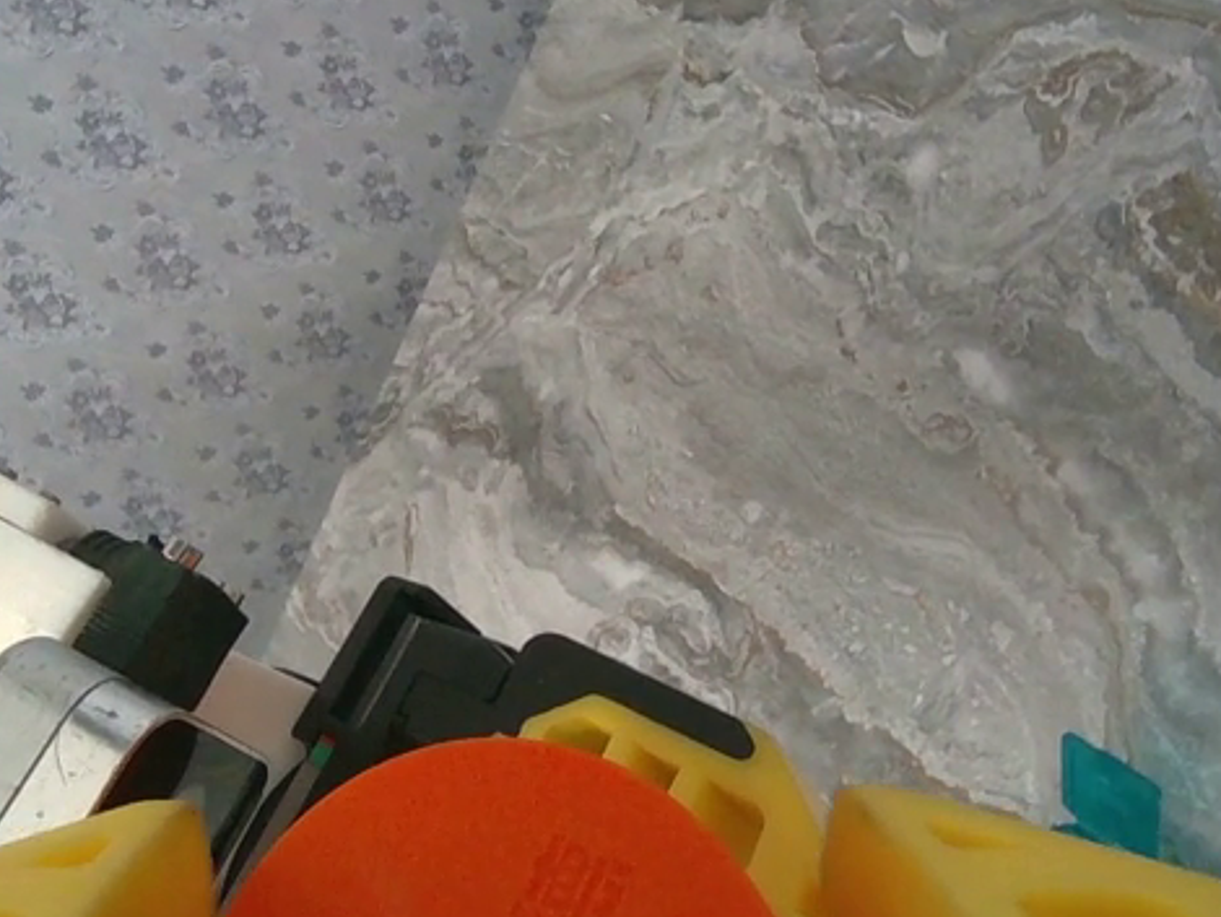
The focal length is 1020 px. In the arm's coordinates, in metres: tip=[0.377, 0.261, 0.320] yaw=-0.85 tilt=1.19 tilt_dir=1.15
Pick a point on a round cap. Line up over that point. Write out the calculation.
Round cap: at (497, 910)
Where the gripper would land: (516, 842)
Error right in the picture ~ 0.009 m
Error up in the picture ~ -0.008 m
Picture right, in the arm's axes = (cos(yaw), sin(yaw)) = (cos(-0.85), sin(-0.85)) = (0.660, -0.751)
Picture up, in the arm's axes = (-sin(yaw), cos(yaw)) = (0.751, 0.660)
Move = error right * picture right + error up * picture up = 0.009 * (0.660, -0.751) + (-0.008) * (0.751, 0.660) = (0.000, -0.012) m
Goal = tip + move = (0.377, 0.261) + (0.000, -0.012) = (0.377, 0.249) m
Length of the move = sqrt(0.000**2 + (-0.012)**2) = 0.012 m
Lined up before the move (within 0.02 m)? 0.012 < 0.02, so yes
